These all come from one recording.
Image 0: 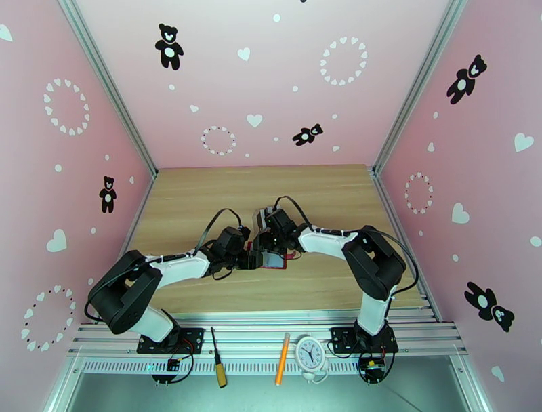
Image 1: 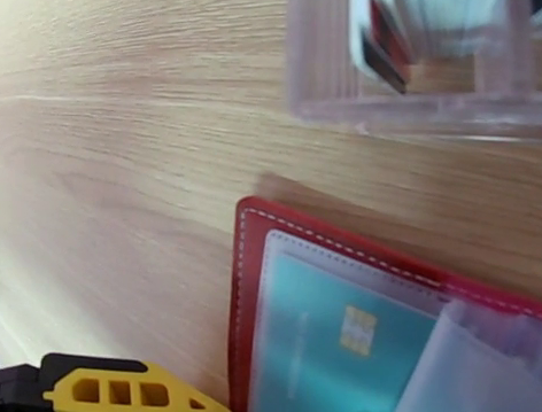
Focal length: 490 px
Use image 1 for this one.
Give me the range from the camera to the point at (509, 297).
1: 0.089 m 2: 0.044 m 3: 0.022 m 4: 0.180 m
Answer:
1: 0.089 m
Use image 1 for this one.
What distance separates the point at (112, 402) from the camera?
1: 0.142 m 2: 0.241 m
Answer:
1: 0.142 m
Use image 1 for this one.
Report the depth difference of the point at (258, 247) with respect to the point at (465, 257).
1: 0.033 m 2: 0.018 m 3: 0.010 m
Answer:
1: 0.033 m
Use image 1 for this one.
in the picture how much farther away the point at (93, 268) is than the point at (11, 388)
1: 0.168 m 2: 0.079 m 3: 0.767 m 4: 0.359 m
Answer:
2: 0.079 m
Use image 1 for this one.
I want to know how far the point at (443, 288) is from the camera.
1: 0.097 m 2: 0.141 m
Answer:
1: 0.097 m
